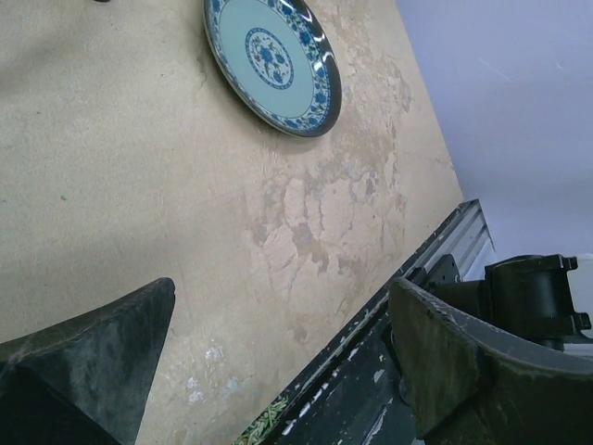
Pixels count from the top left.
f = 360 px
Quick sanity check: is the blue-patterned plate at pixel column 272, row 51 closer than 10cm to the end effector tips?
No

